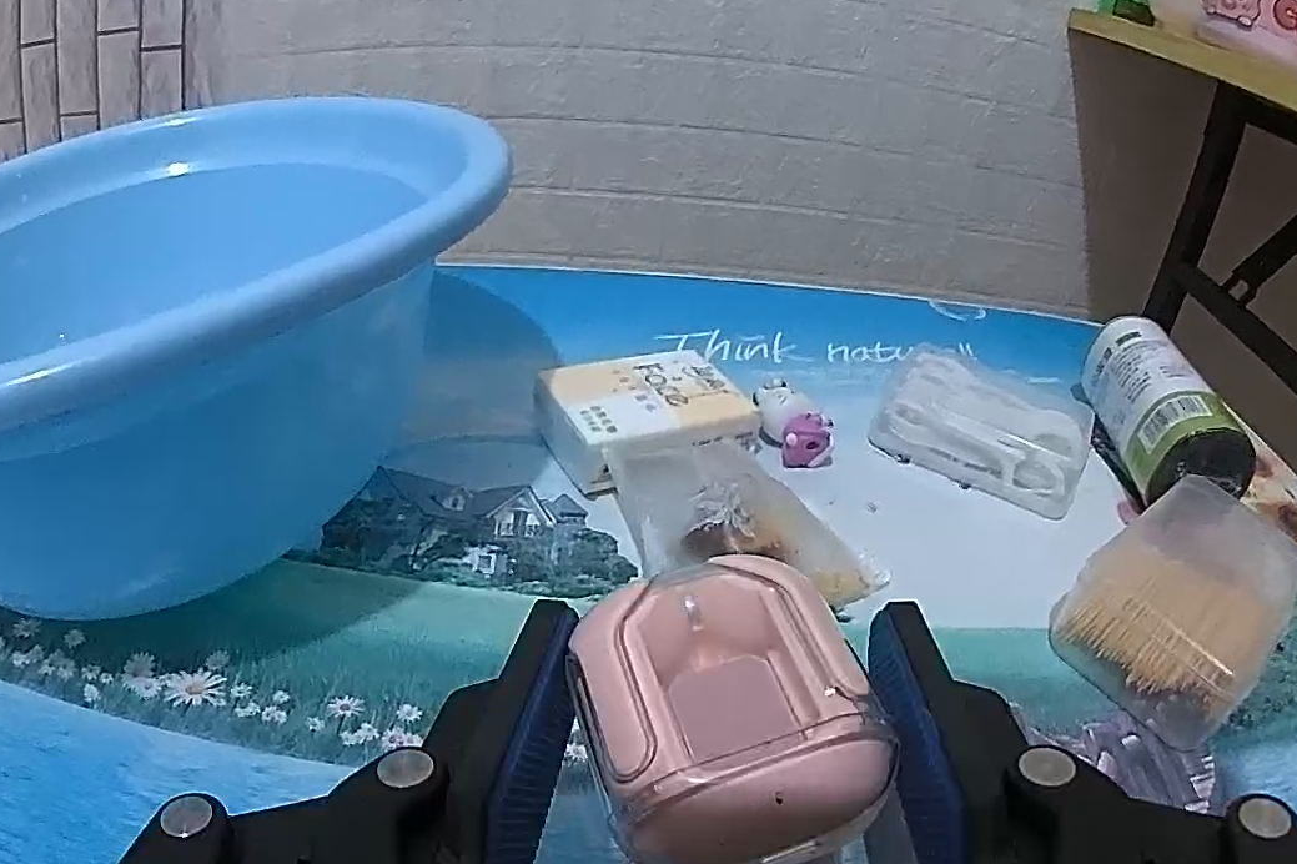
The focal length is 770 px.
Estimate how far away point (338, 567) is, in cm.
19.3
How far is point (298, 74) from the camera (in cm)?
66.4
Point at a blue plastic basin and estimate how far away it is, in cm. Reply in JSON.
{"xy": [120, 362], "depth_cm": 9.6}
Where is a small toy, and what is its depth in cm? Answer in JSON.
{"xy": [793, 425], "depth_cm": 25.8}
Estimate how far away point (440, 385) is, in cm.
27.8
